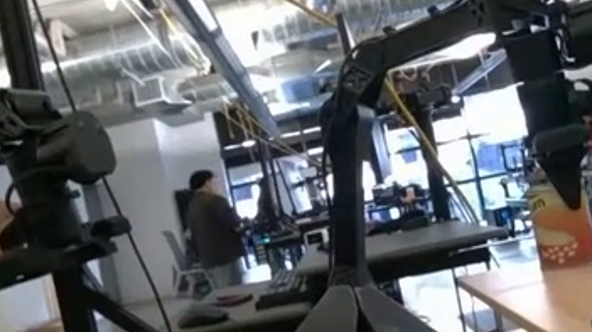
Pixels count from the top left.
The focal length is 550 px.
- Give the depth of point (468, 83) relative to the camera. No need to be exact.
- 4.9 m
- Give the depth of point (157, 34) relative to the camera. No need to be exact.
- 4.4 m
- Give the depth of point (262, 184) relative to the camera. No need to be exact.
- 4.8 m
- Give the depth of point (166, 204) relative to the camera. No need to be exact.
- 5.1 m
